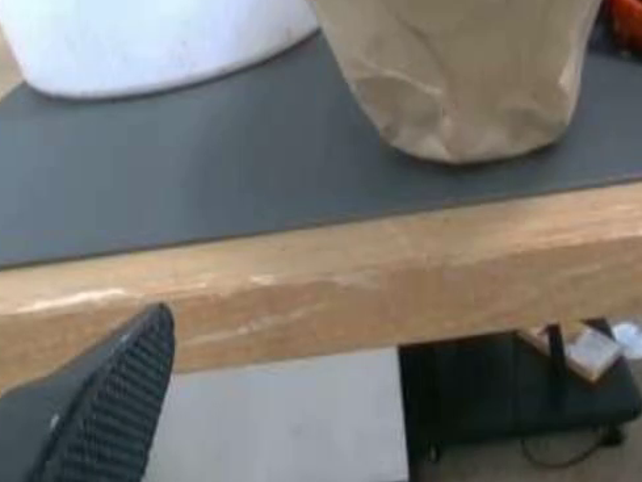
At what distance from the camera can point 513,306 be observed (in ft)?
0.588

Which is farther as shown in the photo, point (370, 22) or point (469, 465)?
point (469, 465)

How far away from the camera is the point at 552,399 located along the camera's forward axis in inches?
44.54

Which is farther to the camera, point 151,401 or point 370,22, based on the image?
point 370,22

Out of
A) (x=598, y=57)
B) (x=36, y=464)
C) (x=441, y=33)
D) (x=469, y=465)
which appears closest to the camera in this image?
(x=36, y=464)

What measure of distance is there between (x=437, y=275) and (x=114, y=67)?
21.2cm

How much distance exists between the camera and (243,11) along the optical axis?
0.327 meters

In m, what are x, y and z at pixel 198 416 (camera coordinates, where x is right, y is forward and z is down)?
(-0.200, 1.079, 0.219)

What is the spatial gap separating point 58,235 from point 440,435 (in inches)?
38.93

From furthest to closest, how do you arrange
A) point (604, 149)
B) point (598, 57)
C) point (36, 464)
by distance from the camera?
point (598, 57) > point (604, 149) > point (36, 464)

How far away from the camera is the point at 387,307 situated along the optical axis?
183 mm

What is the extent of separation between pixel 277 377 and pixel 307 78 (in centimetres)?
76.7

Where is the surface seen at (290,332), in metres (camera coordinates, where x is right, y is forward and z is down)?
(-0.008, 0.188, 0.020)

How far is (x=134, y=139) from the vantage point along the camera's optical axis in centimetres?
28.9

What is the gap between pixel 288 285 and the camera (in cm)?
18.3

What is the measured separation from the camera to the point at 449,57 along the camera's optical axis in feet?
0.574

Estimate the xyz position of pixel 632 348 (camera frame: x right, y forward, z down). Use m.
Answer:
(0.642, 1.260, 0.167)

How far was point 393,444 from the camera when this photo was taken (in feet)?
3.491

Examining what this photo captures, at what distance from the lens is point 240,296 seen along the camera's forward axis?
0.609ft

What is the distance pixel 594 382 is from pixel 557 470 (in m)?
0.147

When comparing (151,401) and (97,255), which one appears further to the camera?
(97,255)

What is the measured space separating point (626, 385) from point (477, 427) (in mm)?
284

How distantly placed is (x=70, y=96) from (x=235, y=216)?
0.170 metres
